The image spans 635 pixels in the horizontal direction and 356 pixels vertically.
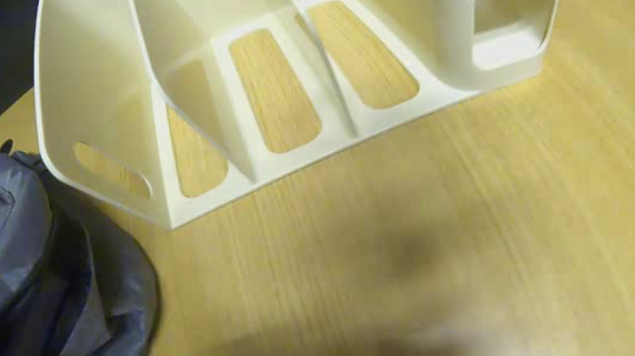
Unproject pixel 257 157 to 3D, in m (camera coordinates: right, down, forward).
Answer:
(-0.046, -0.019, 0.294)

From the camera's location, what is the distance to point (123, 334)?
0.24 m

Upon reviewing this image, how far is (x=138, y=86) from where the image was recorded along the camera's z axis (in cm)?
35.2

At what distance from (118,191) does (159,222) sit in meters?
0.05

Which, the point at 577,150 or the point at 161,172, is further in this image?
the point at 161,172

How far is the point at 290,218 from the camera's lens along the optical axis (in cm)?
26.5

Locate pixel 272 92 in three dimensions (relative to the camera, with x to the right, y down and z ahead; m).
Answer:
(-0.038, -0.086, 0.323)

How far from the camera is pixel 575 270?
193 millimetres

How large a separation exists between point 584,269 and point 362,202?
16.1 centimetres

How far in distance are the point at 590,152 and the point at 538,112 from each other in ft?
0.17

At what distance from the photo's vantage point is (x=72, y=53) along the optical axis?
0.26 meters

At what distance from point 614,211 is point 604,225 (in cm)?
1.6

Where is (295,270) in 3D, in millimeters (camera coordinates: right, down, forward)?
(-14, 70, 245)

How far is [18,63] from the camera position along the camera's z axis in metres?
0.47

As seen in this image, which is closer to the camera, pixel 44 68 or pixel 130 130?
pixel 44 68

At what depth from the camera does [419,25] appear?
243mm

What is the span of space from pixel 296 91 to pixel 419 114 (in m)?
0.11

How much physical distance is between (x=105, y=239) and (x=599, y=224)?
0.38 metres

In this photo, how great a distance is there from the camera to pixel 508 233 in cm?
21.8

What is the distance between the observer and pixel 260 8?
0.36m

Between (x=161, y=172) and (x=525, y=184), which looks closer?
(x=525, y=184)
